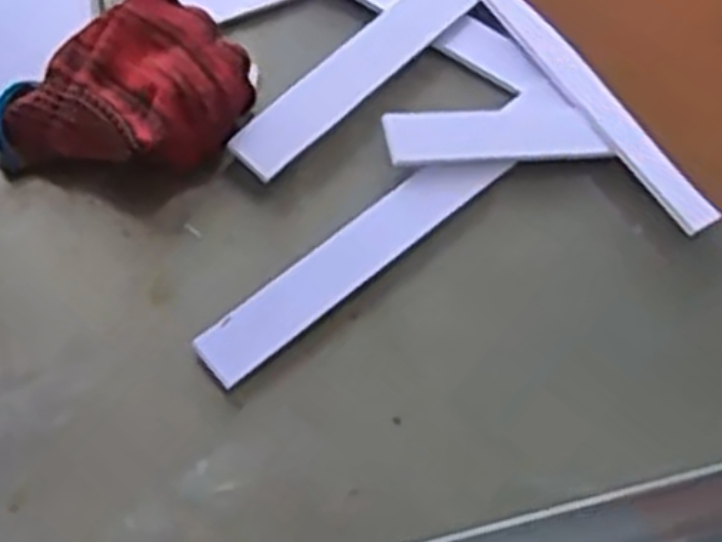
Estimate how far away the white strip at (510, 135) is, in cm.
54.5
